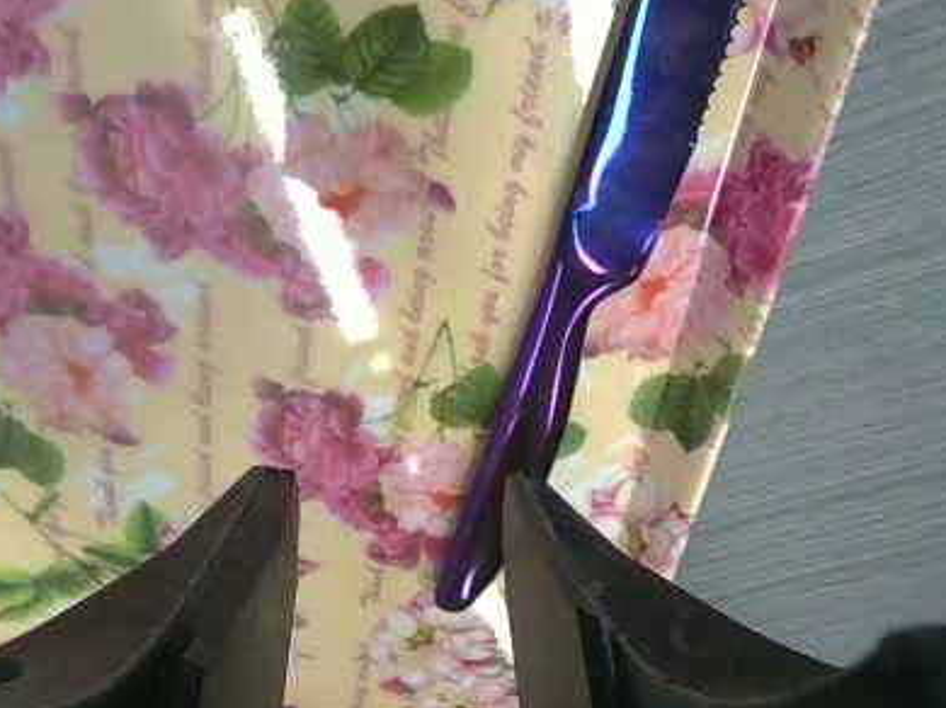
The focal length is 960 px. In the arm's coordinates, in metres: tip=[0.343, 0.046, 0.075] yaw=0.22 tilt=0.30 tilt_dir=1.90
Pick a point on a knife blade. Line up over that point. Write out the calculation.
Knife blade: at (668, 56)
Where the gripper would land: (409, 307)
Error right in the image ≈ 0.045 m
Error up in the image ≈ 0.053 m
Image right, in the arm's axes = (cos(yaw), sin(yaw)) = (cos(0.22), sin(0.22)) = (0.976, 0.218)
Image up, in the arm's axes = (-sin(yaw), cos(yaw)) = (-0.218, 0.976)
Move = error right · image right + error up · image up = 0.045 · (0.976, 0.218) + 0.053 · (-0.218, 0.976) = (0.032, 0.062) m
Goal = tip + move = (0.343, 0.046) + (0.032, 0.062) = (0.375, 0.108) m
Length of the move = √(0.032² + 0.062²) = 0.070 m
Lined up to begin with (within 0.02 m)? 0.070 ≥ 0.02, so no
